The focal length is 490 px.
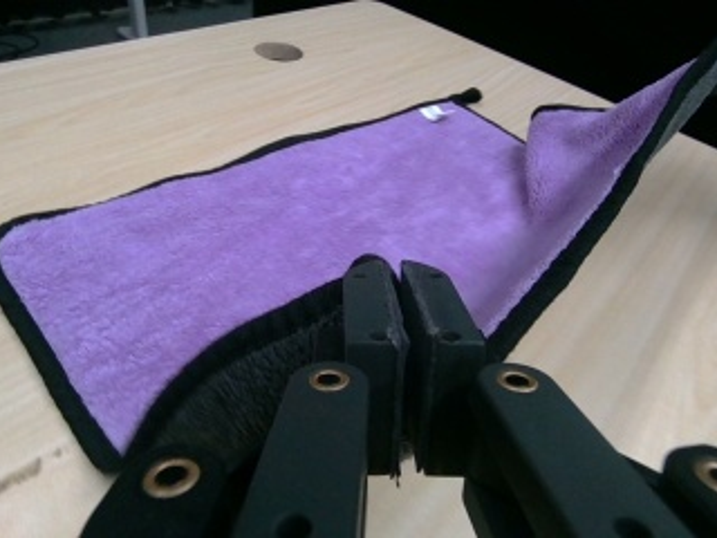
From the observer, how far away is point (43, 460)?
184 millimetres

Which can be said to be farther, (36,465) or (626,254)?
(626,254)

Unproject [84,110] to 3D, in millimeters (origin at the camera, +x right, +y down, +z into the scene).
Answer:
(-208, -120, 362)

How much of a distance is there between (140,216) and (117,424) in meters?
0.136

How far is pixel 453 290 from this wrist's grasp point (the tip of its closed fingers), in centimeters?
2.1

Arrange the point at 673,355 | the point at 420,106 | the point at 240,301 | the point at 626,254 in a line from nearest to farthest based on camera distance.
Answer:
1. the point at 240,301
2. the point at 673,355
3. the point at 626,254
4. the point at 420,106

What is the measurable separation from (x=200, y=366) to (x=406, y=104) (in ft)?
1.080

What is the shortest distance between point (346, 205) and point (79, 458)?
21.1cm

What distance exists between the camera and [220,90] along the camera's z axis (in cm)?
41.9

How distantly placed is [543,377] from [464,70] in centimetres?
52.7

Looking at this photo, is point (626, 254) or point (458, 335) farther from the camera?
point (626, 254)

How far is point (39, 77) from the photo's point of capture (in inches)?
15.19

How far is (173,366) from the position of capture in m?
0.223

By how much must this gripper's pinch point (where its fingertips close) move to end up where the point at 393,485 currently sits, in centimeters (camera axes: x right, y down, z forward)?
(0.7, 8.3, 8.9)

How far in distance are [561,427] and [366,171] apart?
316 millimetres

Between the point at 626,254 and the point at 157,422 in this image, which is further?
the point at 626,254

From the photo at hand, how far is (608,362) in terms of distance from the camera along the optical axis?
270 mm

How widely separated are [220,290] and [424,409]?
0.199 metres

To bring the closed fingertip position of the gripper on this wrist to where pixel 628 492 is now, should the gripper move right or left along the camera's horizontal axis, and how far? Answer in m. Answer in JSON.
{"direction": "right", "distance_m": 0.021}

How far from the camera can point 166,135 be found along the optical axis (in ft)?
1.167

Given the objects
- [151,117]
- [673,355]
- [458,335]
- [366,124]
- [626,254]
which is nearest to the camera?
[458,335]

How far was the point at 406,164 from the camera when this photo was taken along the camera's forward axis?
1.240 feet

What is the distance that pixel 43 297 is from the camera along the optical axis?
0.237 metres

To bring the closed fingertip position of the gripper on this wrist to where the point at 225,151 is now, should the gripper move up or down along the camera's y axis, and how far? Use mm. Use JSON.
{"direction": "up", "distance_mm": 94}

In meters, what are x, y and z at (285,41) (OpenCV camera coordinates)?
(-0.078, -0.244, 0.519)

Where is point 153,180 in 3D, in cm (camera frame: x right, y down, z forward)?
(-13.5, -5.8, 31.7)

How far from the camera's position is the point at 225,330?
0.794 feet
